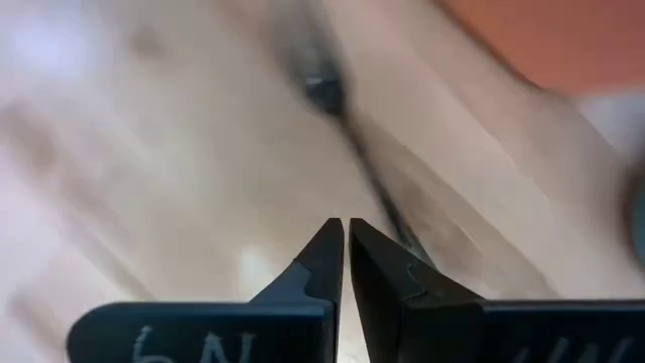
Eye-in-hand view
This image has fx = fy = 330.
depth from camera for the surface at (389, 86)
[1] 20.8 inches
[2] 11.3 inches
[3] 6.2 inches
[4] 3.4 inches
3
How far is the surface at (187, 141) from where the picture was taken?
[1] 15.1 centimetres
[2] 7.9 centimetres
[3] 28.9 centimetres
1
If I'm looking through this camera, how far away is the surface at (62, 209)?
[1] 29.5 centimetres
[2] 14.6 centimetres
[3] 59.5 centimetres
2
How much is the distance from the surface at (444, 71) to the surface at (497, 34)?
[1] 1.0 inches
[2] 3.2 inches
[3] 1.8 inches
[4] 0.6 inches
1
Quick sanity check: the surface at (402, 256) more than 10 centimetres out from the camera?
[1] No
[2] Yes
1
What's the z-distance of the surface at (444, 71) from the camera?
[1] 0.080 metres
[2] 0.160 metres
2
